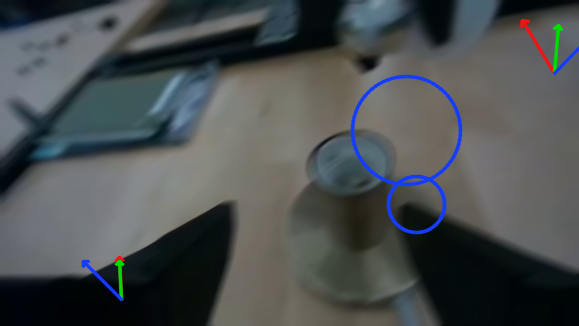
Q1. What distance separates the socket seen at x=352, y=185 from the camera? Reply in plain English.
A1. The socket seen at x=352, y=185 is at a depth of 15.3 cm.

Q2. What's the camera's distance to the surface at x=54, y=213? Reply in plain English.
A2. From the viewpoint of this photo, the surface at x=54, y=213 is 29.5 cm away.

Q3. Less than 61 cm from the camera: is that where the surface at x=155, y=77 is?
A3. Yep.

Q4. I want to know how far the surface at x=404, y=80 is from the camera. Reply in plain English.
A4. The camera is separated from the surface at x=404, y=80 by 30.3 cm.

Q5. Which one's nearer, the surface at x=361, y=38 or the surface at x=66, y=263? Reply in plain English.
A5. Of the surface at x=361, y=38 and the surface at x=66, y=263, nearest the camera position is the surface at x=361, y=38.

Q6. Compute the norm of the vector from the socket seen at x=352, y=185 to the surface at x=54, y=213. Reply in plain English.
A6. The socket seen at x=352, y=185 and the surface at x=54, y=213 sit about 31.0 cm from each other.

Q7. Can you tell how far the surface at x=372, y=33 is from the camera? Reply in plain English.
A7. The distance between the lens and the surface at x=372, y=33 is 12.2 cm.

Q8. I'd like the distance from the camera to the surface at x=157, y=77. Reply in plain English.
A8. As far as I can tell, the surface at x=157, y=77 is 40.3 cm from the camera.

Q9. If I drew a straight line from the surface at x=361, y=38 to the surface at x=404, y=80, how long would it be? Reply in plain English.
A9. The segment joining the surface at x=361, y=38 and the surface at x=404, y=80 has a length of 20.1 cm.

